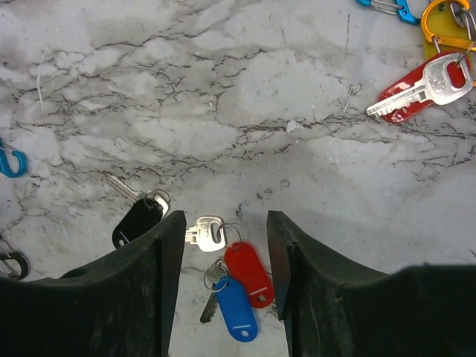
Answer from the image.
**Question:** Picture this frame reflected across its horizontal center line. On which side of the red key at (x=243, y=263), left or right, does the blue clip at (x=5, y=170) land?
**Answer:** Left.

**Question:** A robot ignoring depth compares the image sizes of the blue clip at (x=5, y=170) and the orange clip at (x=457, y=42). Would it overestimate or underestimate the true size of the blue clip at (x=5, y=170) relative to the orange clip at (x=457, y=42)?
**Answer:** Underestimate.

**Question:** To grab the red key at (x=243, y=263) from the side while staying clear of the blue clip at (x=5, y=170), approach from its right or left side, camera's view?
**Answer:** Right.

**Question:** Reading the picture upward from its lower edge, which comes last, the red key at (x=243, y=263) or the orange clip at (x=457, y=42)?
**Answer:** The orange clip.

